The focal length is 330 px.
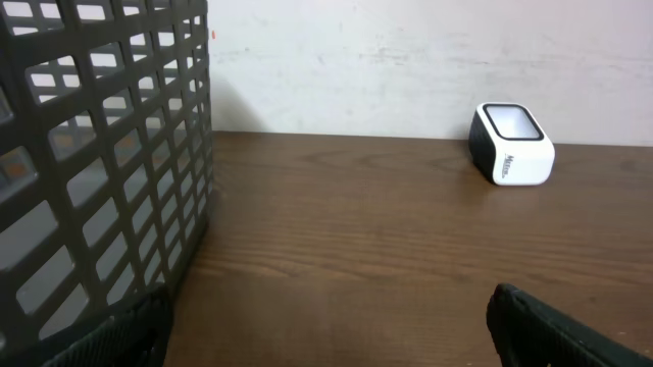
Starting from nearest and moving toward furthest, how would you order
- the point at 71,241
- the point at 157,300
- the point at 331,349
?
the point at 157,300 → the point at 71,241 → the point at 331,349

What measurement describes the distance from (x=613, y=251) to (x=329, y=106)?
0.438 meters

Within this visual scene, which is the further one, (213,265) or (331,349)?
(213,265)

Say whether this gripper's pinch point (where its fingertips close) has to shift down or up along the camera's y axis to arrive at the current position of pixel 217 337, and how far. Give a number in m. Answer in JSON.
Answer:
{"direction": "down", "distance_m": 0.091}

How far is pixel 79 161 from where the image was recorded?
139 mm

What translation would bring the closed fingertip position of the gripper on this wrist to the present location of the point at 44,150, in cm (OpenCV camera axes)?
(-10.3, -4.6, 2.5)

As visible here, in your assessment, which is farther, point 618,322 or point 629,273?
point 629,273

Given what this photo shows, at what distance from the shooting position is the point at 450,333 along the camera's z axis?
0.908 ft

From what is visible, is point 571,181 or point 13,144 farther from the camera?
point 571,181

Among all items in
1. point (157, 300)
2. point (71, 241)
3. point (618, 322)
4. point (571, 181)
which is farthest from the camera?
point (571, 181)

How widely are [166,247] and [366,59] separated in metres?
0.423

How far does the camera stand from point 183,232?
281 millimetres

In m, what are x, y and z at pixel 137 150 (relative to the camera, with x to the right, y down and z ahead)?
(-0.110, -0.020, 0.190)

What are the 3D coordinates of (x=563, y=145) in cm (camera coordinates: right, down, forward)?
(44.3, -7.4, 61.8)

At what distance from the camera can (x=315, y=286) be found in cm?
31.4

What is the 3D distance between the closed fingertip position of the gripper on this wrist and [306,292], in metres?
0.224

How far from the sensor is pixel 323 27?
511 mm

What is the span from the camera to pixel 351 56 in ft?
1.749

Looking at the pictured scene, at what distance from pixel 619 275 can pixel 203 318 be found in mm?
412

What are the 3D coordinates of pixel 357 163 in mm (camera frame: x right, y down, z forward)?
(46, -33, 524)

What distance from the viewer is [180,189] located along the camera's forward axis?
0.263m

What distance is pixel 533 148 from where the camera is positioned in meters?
0.446

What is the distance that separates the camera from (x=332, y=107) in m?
0.580

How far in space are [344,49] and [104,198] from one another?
1.477ft

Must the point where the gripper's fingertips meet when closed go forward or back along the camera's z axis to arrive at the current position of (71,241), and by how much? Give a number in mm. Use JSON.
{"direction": "forward", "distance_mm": 44}

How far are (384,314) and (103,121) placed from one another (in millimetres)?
251

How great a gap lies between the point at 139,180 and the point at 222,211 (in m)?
0.216
